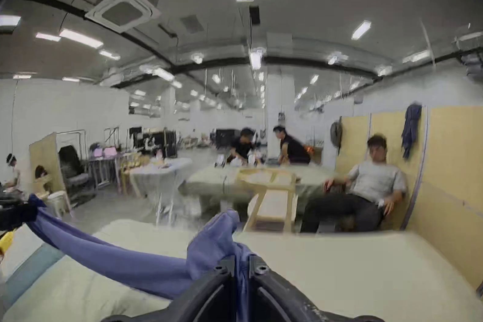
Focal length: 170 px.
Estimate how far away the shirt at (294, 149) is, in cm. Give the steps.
True size: about 53.4 cm
Endpoints: (285, 136), (302, 162)
Apparent size = sqrt((302 - 285)^2 + (162 - 136)^2) = 31 px
Depth = focal length * true size / apparent size = 170 * 53.4 / 31 = 292.8 cm
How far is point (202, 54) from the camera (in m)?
5.000
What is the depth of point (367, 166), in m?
1.359
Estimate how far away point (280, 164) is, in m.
2.805
